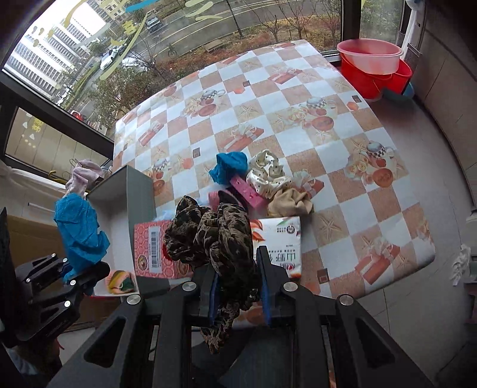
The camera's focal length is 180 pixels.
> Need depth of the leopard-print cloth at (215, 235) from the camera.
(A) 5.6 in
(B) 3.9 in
B
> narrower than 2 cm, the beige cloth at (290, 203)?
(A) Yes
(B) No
B
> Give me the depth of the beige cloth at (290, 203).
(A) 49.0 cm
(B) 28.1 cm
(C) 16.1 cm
B
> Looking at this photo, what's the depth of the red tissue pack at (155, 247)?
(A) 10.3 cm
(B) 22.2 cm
B
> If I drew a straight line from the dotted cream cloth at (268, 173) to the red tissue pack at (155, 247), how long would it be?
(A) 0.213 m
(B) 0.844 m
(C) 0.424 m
A
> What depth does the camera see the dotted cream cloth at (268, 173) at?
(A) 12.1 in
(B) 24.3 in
A
